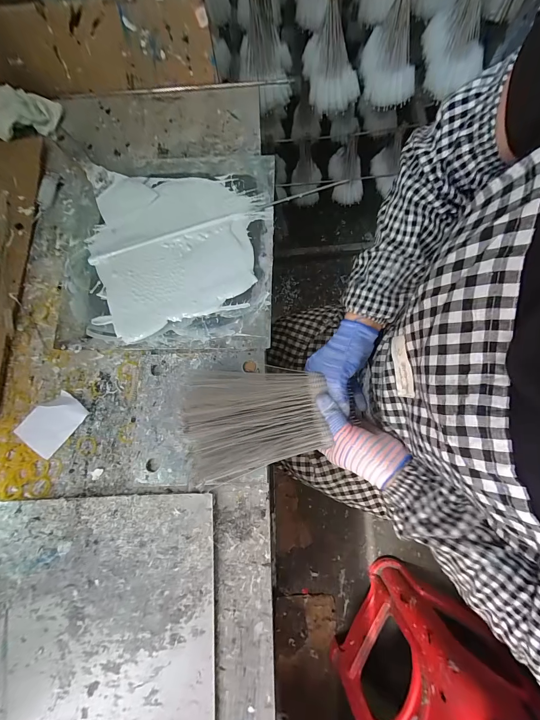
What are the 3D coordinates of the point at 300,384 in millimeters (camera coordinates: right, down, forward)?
(44, 39, 399)

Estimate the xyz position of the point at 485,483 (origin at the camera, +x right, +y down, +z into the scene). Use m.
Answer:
(0.153, 0.089, 0.191)

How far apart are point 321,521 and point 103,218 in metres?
1.045

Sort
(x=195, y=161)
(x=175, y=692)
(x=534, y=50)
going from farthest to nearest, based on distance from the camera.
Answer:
(x=195, y=161)
(x=175, y=692)
(x=534, y=50)

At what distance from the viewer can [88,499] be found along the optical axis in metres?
0.387

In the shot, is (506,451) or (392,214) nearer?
(506,451)

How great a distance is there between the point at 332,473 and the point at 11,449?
48.1 cm

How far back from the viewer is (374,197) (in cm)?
119.4

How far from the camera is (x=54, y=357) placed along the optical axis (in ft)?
1.512

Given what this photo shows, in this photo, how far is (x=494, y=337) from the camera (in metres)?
0.204

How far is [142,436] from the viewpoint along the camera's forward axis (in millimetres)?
414

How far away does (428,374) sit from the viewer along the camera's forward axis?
9.37 inches

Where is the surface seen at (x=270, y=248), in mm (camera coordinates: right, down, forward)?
(3, -173, 490)

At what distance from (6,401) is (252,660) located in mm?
503

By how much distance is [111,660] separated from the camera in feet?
1.073

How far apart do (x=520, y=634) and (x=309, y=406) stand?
0.989ft

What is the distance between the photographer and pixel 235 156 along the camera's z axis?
543mm

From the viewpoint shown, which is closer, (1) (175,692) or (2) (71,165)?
(1) (175,692)

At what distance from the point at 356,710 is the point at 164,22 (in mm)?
1480

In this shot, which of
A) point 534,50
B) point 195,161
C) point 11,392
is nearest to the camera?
point 534,50

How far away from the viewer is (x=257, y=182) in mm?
527

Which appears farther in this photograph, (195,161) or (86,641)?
(195,161)

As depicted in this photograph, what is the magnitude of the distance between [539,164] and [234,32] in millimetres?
1033
